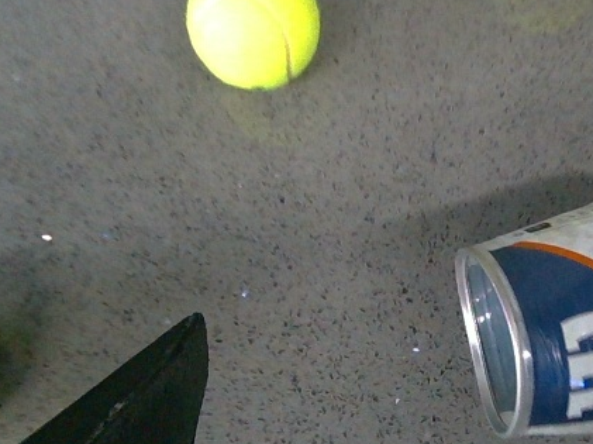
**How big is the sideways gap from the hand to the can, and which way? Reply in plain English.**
That's 58 mm right.

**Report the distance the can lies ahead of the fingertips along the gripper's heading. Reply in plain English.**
78 mm or so.

